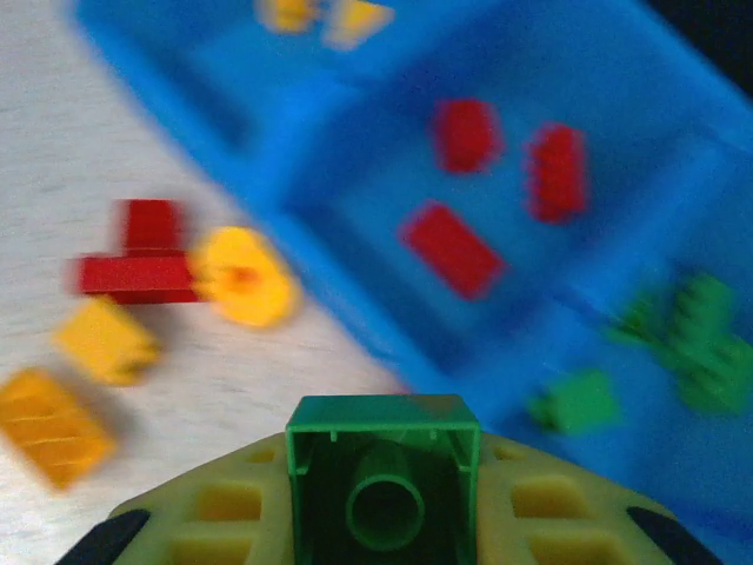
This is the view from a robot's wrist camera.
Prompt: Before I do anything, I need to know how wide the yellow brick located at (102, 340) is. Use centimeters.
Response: 4.5 centimeters

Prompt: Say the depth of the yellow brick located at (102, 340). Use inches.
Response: 9.3 inches

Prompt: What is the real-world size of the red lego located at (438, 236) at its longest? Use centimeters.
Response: 6.5 centimeters

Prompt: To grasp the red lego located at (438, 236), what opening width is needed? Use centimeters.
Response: 3.5 centimeters

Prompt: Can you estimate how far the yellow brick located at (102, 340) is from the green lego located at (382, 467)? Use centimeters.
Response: 22.0 centimeters

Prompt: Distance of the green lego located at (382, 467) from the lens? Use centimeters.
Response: 7.0 centimeters

